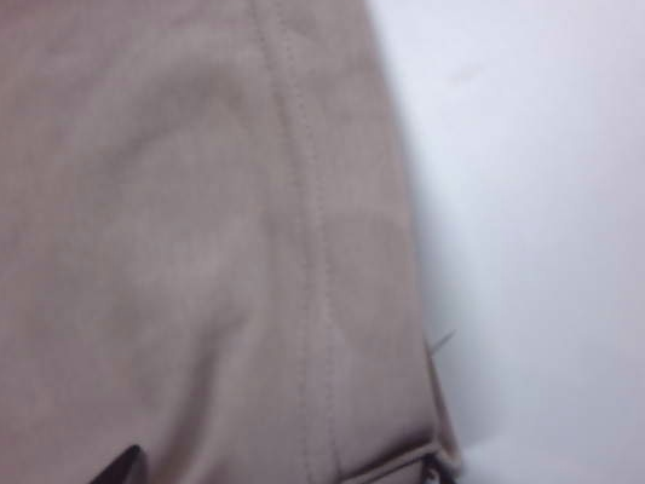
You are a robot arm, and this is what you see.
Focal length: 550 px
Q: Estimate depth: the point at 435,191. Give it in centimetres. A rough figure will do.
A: About 12 cm.
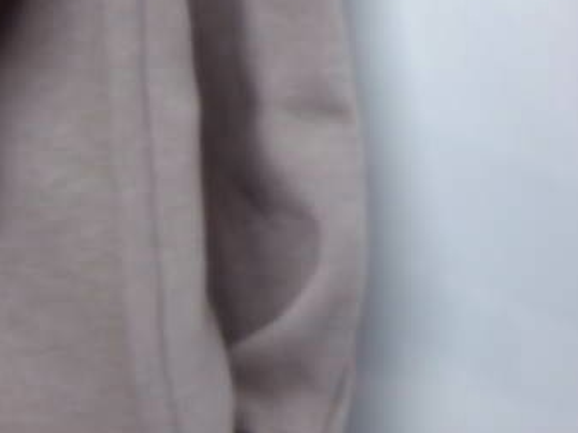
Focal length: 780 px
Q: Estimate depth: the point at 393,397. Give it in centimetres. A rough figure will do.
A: About 13 cm.
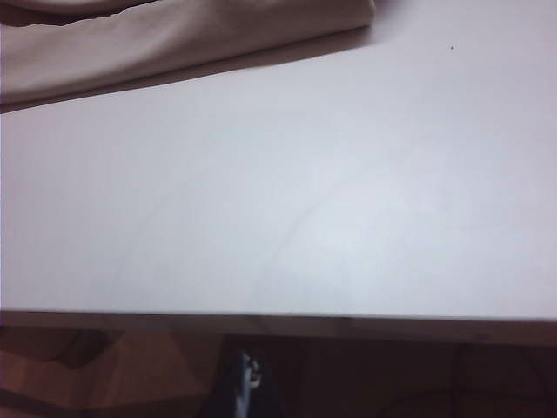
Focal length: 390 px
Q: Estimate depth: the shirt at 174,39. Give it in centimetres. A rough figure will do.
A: About 32 cm.
